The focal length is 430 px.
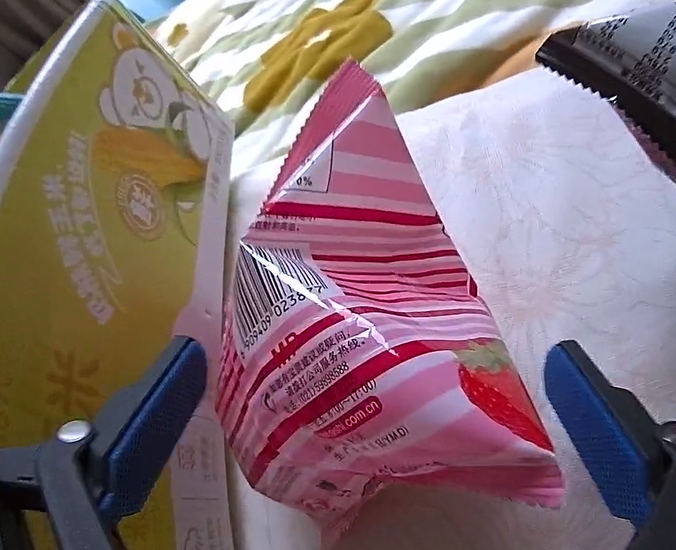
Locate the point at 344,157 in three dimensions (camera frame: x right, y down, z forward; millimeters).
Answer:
(2, -31, 113)

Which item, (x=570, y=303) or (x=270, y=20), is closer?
(x=570, y=303)

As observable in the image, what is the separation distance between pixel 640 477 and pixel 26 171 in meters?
0.181

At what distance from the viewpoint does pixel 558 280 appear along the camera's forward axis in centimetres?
15.0

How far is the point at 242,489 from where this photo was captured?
177 millimetres

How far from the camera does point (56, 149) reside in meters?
0.127

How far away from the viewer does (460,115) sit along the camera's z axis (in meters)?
0.207

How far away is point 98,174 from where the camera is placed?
14.7 cm

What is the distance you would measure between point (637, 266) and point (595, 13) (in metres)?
0.492

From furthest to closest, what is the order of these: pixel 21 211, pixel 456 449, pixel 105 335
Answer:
pixel 105 335, pixel 21 211, pixel 456 449

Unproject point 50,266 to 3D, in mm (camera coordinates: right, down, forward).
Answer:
(-93, 0, 118)

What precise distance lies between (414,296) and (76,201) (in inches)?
4.74

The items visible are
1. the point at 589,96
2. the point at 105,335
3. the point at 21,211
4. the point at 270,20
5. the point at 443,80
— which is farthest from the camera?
the point at 270,20

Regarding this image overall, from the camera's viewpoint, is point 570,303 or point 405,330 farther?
point 570,303

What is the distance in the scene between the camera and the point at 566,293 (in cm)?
14.6

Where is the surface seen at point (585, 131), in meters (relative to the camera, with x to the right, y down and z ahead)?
(0.112, -0.063, 0.166)

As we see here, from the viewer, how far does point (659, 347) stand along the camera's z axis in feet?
0.392

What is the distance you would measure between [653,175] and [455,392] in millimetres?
141

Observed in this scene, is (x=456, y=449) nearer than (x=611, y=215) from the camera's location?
Yes

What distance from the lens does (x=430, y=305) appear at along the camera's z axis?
0.101 m

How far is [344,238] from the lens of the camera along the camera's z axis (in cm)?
10.7

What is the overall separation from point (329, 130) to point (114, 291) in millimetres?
97

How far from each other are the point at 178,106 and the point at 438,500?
0.726 ft
